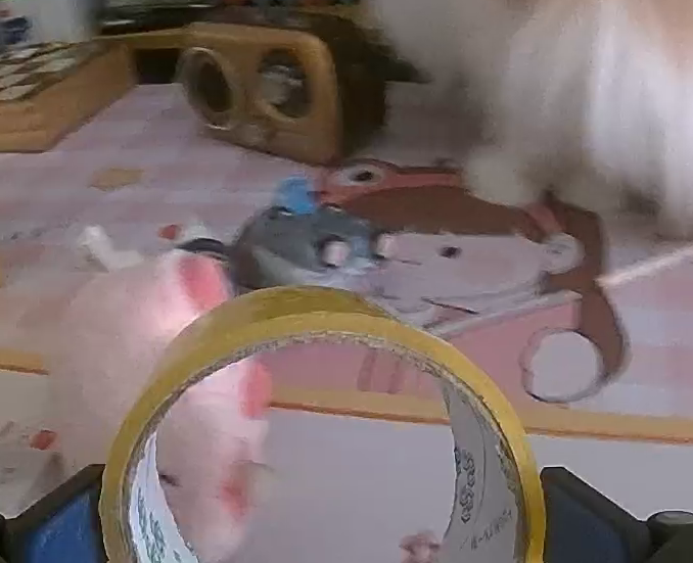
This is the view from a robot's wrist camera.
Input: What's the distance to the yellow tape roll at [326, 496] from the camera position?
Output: 10.3 inches.
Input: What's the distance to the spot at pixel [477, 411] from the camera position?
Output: 5.0 inches.
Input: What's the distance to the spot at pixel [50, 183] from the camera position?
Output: 20.1 inches.
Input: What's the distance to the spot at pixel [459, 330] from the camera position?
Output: 13.0 inches.
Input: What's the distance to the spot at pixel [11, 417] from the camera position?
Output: 12.3 inches.
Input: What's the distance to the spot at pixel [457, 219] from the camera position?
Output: 16.0 inches.
